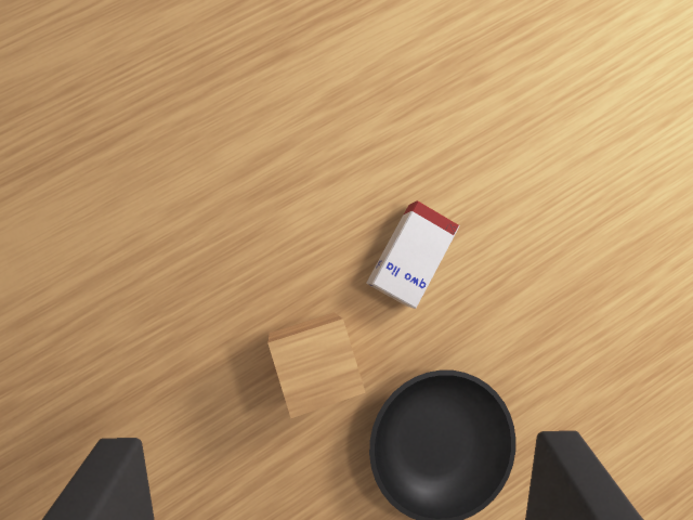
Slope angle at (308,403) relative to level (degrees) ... 0
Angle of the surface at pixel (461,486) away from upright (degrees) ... 51
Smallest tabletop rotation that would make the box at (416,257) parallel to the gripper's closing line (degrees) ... 60
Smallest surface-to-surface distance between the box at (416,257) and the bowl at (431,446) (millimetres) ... 37
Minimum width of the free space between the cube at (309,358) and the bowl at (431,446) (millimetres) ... 18
